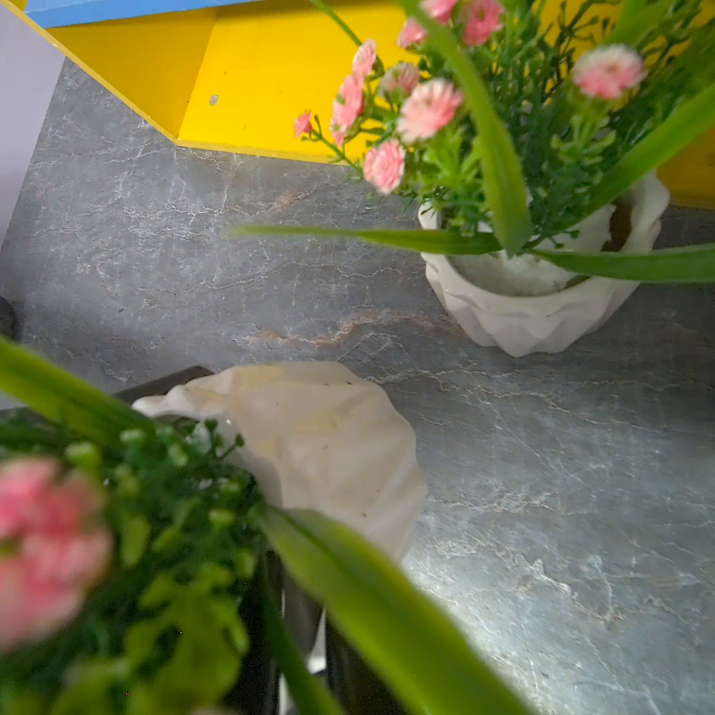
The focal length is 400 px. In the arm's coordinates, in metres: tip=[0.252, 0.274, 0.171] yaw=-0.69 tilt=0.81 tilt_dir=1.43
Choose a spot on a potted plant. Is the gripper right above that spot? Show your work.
Potted plant: at (524, 130)
Where the gripper would land: (432, 493)
Gap right in the image ≈ 0.054 m
Gap up in the image ≈ 0.093 m
Image right, in the arm's axes = (cos(yaw), sin(yaw)) = (cos(-0.69), sin(-0.69)) = (0.771, -0.637)
Image up, in the arm's axes = (-sin(yaw), cos(yaw)) = (0.637, 0.771)
Move = gap right × image right + gap up × image up = 0.054 × (0.771, -0.637) + 0.093 × (0.637, 0.771) = (0.101, 0.037) m
New position = tip + move = (0.252, 0.274) + (0.101, 0.037) = (0.353, 0.311) m
Length of the move = √(0.101² + 0.037²) = 0.108 m
Lined up (within 0.02 m)? 0.108 ≥ 0.02, so no
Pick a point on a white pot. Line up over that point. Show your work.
White pot: at (524, 323)
Where the gripper would land: (432, 493)
Gap right in the image ≈ 0.052 m
Gap up in the image ≈ 0.073 m
Image right, in the arm's axes = (cos(yaw), sin(yaw)) = (cos(-0.69), sin(-0.69)) = (0.771, -0.637)
Image up, in the arm's axes = (-sin(yaw), cos(yaw)) = (0.637, 0.771)
Move = gap right × image right + gap up × image up = 0.052 × (0.771, -0.637) + 0.073 × (0.637, 0.771) = (0.087, 0.023) m
New position = tip + move = (0.252, 0.274) + (0.087, 0.023) = (0.339, 0.297) m
Length of the move = √(0.087² + 0.023²) = 0.090 m
Already lined up (within 0.02 m)? 0.090 ≥ 0.02, so no
